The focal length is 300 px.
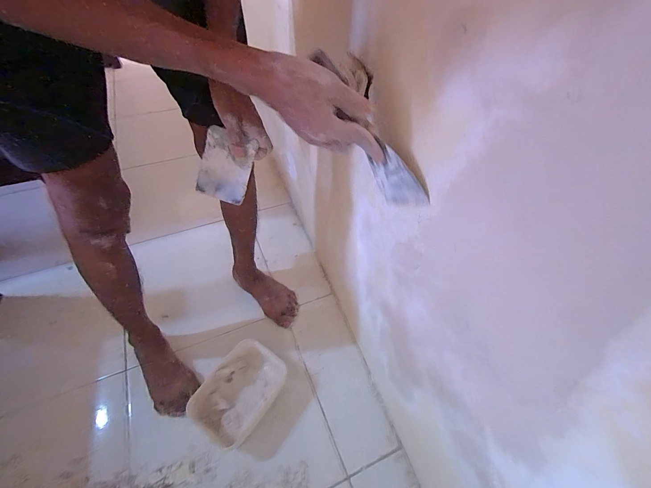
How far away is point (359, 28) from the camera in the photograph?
1.232 feet

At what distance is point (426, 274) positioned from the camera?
1.224 feet

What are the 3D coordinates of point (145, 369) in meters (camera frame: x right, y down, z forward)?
(-0.412, 0.288, 0.679)

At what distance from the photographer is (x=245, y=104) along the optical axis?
41.9cm

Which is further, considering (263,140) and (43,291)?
(43,291)

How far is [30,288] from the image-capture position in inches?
37.65

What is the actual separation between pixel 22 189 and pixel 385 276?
1.457m

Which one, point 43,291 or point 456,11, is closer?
point 456,11

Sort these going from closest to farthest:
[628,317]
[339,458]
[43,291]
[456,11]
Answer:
[628,317], [456,11], [339,458], [43,291]

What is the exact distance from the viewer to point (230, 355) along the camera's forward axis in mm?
661

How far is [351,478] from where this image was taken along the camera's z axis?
0.603 metres

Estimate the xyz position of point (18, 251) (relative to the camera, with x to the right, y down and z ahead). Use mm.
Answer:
(-1066, 27, 1031)

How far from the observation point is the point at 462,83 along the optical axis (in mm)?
245

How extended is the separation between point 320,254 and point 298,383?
35.4 centimetres

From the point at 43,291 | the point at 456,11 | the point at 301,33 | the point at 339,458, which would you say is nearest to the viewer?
the point at 456,11

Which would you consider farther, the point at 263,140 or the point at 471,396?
the point at 263,140

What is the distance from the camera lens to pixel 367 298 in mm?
601

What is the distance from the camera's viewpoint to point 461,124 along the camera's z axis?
0.852 feet

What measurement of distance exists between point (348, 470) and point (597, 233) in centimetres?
65.2

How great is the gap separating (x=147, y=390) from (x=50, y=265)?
79.3cm

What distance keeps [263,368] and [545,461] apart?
0.568m

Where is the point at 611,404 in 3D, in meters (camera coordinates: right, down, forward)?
(0.193, 0.109, 0.200)

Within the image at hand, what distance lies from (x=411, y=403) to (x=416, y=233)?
33.8 centimetres
